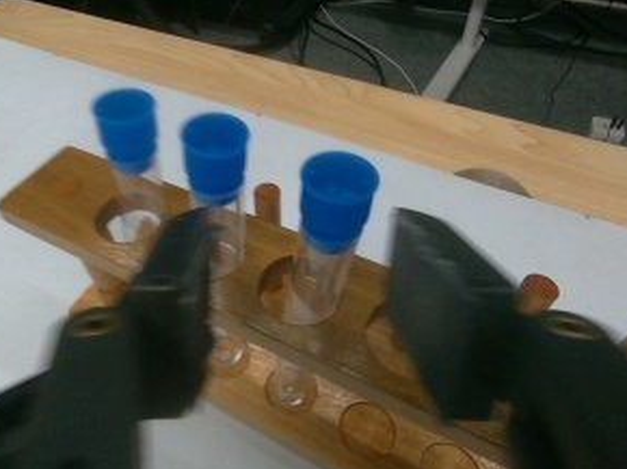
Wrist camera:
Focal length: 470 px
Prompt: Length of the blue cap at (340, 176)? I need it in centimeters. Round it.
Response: Approximately 2 centimeters

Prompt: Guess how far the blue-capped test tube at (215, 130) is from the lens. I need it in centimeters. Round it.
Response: Approximately 11 centimeters

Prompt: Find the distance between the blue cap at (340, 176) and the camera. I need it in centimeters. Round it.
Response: Approximately 10 centimeters

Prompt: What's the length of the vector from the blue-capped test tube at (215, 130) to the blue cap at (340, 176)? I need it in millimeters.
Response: Approximately 33 millimeters

